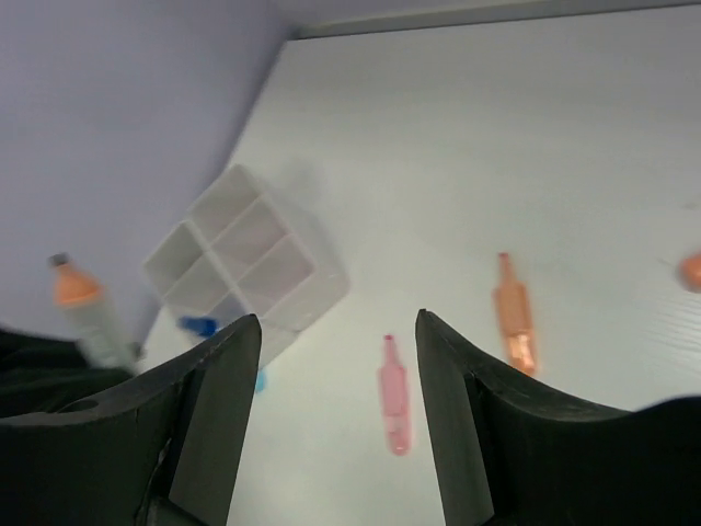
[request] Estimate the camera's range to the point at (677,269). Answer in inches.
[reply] About 13.2 in from the camera.
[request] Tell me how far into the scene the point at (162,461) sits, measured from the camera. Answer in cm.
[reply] The camera is 7.7 cm from the point at (162,461).
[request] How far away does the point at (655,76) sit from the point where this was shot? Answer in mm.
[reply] Approximately 390 mm.
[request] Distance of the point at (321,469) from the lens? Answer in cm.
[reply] About 46.0 cm from the camera.
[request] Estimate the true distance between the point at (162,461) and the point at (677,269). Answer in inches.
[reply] approx 15.3 in
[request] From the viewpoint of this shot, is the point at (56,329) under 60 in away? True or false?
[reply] True.
